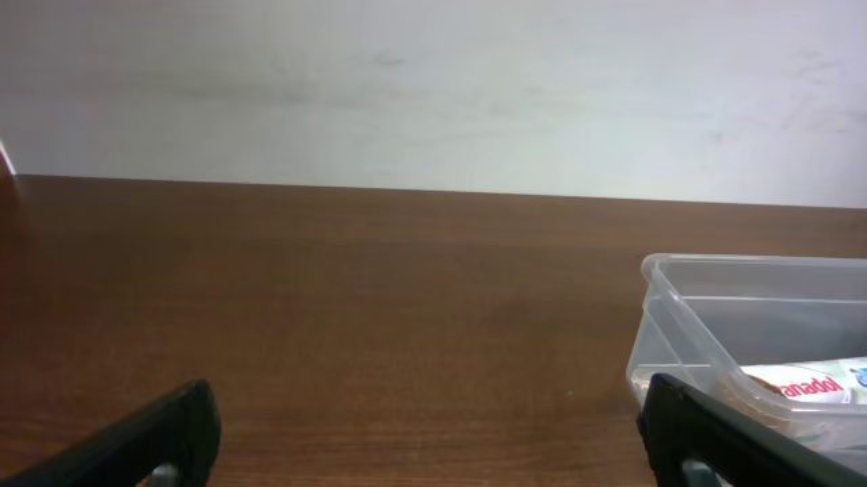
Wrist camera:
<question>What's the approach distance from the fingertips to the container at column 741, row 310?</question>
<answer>It's 18.9 cm.</answer>
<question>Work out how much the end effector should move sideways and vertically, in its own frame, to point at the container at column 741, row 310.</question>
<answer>You'd move 22.0 cm to the right and 10.7 cm down.</answer>
